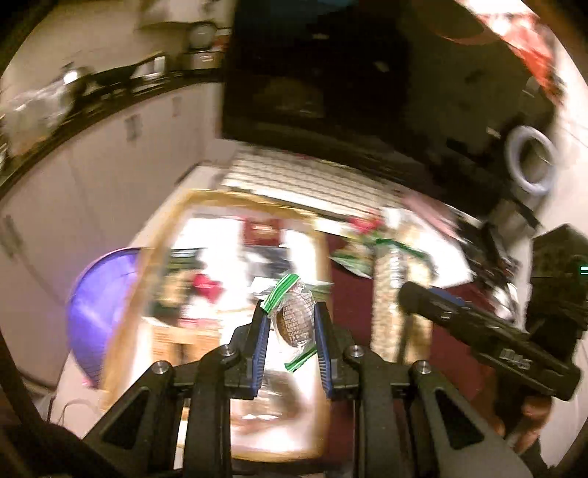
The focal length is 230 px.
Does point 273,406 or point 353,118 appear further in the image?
point 353,118

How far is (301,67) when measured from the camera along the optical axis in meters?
0.285

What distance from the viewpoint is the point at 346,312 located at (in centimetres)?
26.6

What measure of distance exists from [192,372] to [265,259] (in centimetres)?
20.0

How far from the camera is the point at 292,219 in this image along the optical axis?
31.3 centimetres

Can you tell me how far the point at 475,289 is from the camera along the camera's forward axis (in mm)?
351

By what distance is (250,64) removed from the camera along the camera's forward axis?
11.13 inches

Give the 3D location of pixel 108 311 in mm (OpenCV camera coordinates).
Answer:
(-426, 147, 385)

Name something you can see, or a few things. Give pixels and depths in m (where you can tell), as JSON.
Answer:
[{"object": "desk", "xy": [450, 356], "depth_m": 0.242}, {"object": "purple round container", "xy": [99, 305]}, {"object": "open tan cardboard box", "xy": [133, 317], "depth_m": 0.175}]

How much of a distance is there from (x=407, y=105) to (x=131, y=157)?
115.4 cm

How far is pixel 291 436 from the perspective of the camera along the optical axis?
0.154 m

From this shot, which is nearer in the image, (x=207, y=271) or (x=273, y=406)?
(x=273, y=406)

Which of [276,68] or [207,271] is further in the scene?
[276,68]

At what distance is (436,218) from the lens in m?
0.395

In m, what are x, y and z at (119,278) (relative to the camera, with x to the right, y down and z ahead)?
(-0.400, 0.070, 0.411)

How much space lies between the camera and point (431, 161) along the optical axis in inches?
15.20

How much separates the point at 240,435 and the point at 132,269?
45.2cm

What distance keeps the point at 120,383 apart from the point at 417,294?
24.5cm
